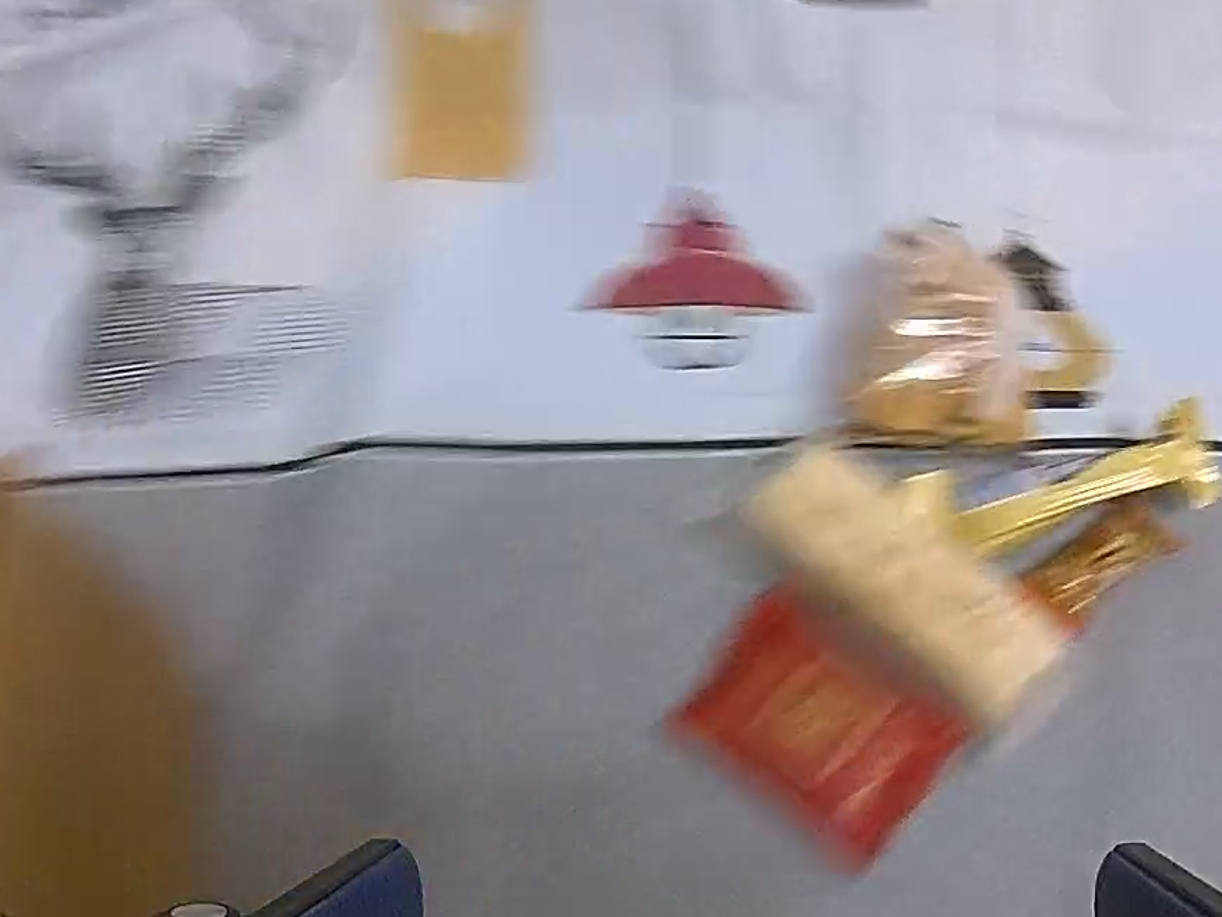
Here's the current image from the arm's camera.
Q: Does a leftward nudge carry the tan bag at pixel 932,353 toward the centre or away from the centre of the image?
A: Toward the centre
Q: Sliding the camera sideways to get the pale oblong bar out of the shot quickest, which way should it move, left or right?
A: Left
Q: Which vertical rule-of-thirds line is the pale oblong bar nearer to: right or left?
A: Right
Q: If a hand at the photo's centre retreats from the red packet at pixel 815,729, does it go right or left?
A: Left
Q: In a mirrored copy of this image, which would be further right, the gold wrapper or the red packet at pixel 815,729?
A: The red packet
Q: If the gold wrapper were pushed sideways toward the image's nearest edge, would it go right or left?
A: Right
